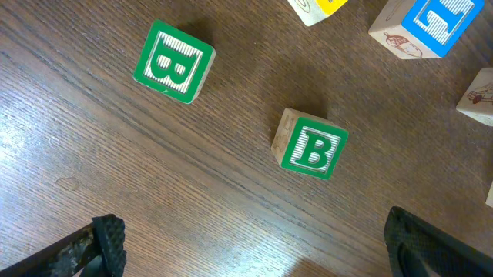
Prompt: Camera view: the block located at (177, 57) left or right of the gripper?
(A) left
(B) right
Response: A

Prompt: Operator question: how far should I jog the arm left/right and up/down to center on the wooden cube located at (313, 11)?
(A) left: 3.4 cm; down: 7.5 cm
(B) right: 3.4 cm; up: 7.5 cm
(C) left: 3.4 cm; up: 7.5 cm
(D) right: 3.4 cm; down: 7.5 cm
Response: B

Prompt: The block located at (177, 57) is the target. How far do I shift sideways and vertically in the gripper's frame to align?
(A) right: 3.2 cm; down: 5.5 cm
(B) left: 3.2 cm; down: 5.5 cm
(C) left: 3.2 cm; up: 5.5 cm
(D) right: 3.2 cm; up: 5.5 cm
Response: C

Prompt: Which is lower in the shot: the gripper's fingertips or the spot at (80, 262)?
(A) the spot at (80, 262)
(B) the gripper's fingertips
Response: A

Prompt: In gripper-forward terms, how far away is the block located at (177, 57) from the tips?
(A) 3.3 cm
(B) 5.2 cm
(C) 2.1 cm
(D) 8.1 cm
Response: B

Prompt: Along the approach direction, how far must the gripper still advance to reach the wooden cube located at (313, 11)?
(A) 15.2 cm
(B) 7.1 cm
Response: B

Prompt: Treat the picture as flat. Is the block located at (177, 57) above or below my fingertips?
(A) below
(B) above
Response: B

